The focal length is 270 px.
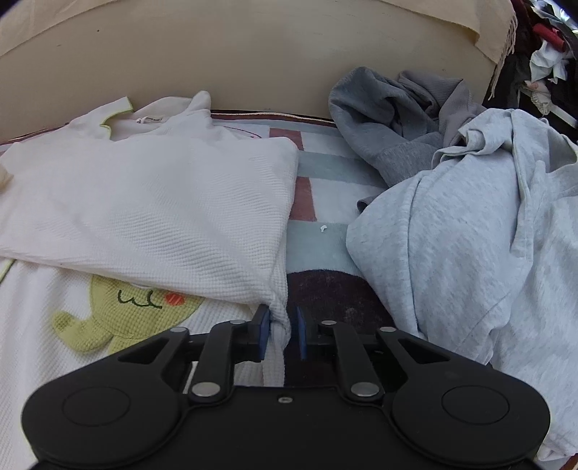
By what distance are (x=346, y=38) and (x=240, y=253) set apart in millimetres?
361

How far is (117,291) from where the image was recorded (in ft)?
0.47

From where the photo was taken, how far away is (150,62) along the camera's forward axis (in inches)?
11.90

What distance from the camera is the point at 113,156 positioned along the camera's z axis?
216mm

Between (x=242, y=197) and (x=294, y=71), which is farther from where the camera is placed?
(x=294, y=71)

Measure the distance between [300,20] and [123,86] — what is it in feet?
0.97

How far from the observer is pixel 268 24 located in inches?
11.00

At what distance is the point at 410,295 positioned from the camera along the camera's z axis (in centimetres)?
14.1

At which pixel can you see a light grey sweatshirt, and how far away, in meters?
(470,224), 0.117 meters

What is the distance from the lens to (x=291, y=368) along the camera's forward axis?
0.443ft

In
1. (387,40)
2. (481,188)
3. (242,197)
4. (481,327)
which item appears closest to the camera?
(481,327)

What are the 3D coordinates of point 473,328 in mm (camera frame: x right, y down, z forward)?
(92, 39, 102)

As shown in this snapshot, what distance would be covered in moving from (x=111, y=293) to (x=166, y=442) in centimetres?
13.5

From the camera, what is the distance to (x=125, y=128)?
0.929 ft

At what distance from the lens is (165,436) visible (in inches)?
1.51

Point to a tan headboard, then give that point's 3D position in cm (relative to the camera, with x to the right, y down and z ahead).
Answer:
(253,65), at (-4.5, -27.2, 33.0)

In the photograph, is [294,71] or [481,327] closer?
[481,327]

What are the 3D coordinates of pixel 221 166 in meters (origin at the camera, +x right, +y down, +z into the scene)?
(-0.051, -0.068, 0.210)

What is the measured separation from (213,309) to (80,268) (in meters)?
0.10
